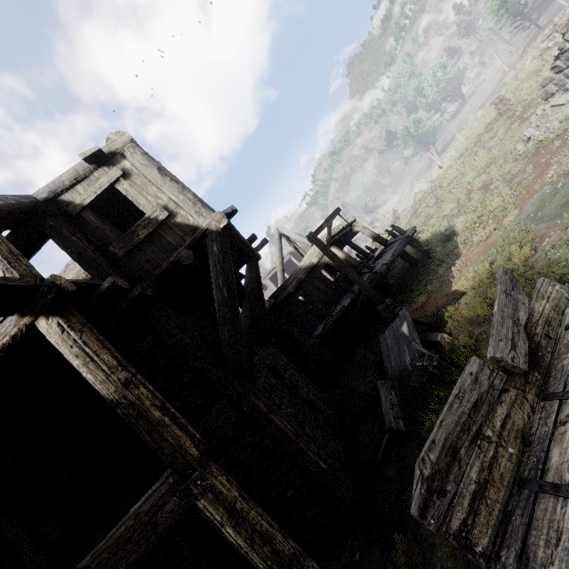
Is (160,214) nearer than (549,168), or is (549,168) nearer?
(160,214)

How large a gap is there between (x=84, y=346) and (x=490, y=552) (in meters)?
4.24

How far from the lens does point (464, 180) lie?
54.4ft

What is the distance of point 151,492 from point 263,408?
8.07 feet

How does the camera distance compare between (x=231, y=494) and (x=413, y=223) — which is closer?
(x=231, y=494)

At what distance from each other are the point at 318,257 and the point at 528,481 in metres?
14.2

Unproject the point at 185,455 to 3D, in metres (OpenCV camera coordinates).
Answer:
(-1.11, 1.91, 3.17)

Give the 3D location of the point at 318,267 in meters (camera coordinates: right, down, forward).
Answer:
(1.92, -0.97, 15.99)

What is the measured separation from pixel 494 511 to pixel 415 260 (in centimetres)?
1495

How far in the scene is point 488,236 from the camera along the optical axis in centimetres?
930

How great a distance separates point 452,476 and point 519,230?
7.80 metres

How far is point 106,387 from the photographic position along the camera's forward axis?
3.27 m

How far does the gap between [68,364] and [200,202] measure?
389 centimetres

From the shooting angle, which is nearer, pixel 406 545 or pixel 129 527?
pixel 129 527

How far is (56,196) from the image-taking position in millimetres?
5926

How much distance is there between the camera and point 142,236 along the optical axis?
5.74 m

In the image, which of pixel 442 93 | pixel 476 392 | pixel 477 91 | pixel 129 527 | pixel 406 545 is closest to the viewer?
pixel 476 392

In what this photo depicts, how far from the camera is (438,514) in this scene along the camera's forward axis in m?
2.21

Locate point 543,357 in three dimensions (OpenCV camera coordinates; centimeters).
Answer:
(259, 73, 284)

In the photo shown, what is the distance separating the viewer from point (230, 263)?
18.9 ft

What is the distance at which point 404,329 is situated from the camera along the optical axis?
7492mm

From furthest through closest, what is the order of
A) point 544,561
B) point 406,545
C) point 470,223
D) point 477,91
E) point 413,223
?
point 477,91, point 413,223, point 470,223, point 406,545, point 544,561

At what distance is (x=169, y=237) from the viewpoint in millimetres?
5820
